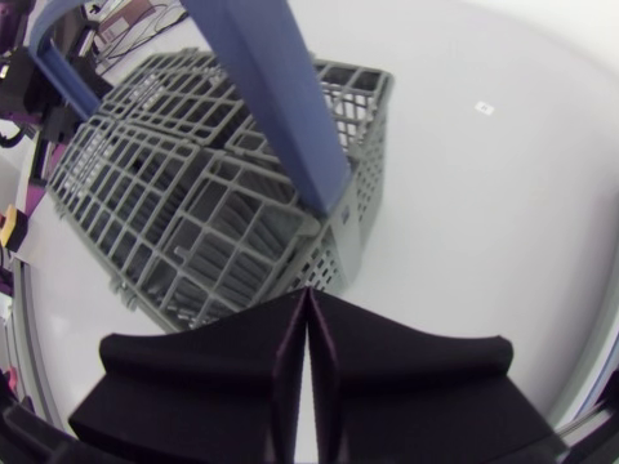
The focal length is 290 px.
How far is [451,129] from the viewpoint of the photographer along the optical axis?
0.790ft

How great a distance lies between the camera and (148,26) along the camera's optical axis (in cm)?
81.5

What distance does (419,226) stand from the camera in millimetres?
211

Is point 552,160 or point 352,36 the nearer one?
point 552,160

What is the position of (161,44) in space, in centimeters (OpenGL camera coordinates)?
(-40.7, 50.7, -60.6)

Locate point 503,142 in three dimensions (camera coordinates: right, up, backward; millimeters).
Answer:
(181, 81, -220)

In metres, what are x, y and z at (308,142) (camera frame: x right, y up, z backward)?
(0.000, 0.027, -0.086)

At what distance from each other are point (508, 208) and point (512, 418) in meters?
0.21

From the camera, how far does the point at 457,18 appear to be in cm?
32.7

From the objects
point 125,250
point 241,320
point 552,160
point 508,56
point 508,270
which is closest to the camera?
point 241,320

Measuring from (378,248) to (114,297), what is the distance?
0.28m

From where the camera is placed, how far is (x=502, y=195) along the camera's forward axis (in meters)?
0.20

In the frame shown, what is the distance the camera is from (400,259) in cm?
20.5

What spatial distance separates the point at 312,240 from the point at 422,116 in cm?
21.4

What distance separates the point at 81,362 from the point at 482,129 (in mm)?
497

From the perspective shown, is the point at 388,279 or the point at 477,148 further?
the point at 477,148

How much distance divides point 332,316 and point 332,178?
0.05m

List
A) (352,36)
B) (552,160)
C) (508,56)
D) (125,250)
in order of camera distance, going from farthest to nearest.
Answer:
(352,36) > (508,56) > (552,160) > (125,250)

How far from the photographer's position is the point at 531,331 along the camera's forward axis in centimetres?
15.3

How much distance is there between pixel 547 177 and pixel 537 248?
0.07m

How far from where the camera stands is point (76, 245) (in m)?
0.33

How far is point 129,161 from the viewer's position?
0.445 feet
